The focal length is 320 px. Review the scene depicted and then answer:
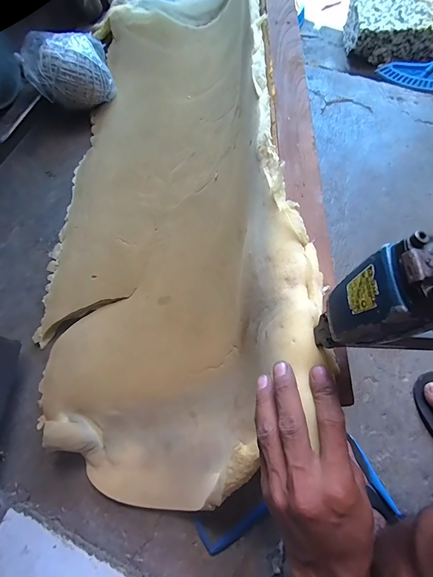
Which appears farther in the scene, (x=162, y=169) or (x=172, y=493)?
(x=162, y=169)

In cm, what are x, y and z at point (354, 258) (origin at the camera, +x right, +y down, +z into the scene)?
(29.3, -6.3, 67.6)

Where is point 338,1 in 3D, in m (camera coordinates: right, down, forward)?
(0.446, -1.051, 1.168)

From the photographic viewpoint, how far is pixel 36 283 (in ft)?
2.266

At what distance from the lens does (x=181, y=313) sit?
1.995ft

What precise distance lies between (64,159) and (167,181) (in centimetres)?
29.1

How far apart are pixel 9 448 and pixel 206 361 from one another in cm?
39.0

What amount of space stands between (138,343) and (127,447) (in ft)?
0.587

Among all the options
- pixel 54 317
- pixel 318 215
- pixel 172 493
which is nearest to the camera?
pixel 318 215

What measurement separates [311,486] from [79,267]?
0.597 meters

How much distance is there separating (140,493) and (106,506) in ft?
0.221

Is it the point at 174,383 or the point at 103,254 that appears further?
the point at 103,254

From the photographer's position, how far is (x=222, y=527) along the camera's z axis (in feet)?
1.703

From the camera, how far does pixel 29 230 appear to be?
745 mm

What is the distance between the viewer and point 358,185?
72.9 cm

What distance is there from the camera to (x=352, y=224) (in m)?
0.702

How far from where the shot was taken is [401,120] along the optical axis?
0.791m

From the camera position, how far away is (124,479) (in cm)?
53.2

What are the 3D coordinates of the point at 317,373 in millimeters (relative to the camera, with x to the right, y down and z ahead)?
(87, 73, 274)

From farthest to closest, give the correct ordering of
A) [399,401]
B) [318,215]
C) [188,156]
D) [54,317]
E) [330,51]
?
[330,51], [188,156], [54,317], [399,401], [318,215]

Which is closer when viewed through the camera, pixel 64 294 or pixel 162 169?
pixel 64 294

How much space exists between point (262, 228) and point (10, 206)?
0.719 m

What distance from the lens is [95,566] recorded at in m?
0.495
